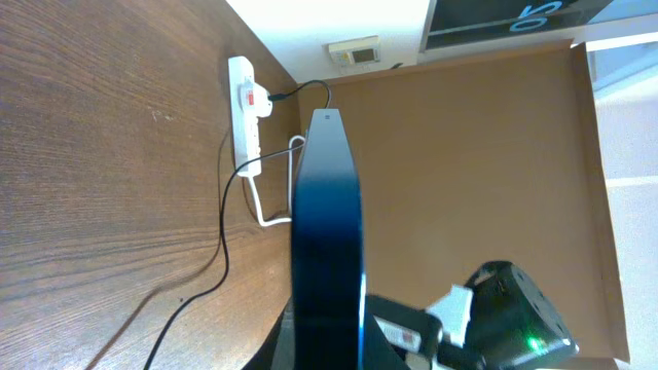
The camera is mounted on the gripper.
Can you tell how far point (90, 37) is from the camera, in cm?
~30.2 cm
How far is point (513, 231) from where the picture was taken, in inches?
~34.2 in
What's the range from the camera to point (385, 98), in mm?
~953 mm
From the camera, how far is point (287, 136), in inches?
~34.1 in
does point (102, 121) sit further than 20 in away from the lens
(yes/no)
No
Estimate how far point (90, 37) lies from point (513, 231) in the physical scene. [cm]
~93.6 cm
